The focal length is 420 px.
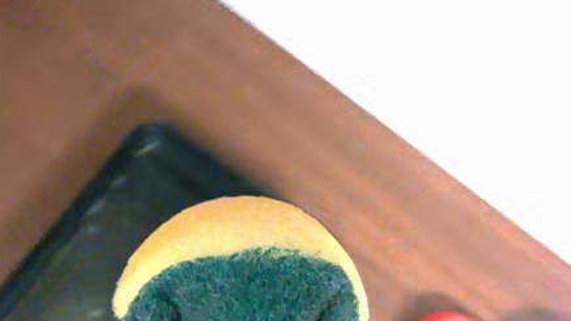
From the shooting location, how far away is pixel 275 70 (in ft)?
1.514

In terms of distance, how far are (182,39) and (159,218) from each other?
7.55 inches

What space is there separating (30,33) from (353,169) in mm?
343

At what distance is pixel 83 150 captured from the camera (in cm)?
36.2

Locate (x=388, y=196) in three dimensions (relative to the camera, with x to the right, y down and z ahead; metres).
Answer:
(0.107, 0.039, 0.452)

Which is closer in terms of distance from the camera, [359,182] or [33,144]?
[33,144]

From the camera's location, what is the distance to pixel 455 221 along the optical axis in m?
0.472

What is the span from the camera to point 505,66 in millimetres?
366

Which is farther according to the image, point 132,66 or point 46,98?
point 132,66

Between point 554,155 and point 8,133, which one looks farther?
point 554,155

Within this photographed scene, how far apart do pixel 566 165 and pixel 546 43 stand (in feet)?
0.456

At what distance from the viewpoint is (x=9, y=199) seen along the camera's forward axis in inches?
12.90

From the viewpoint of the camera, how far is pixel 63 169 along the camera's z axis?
350mm

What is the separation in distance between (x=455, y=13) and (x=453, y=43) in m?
0.029

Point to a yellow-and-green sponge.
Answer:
[241, 283]

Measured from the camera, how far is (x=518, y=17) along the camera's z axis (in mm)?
329

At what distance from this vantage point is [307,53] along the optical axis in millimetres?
465

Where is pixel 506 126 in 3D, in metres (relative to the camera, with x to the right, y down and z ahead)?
(0.206, -0.031, 0.413)
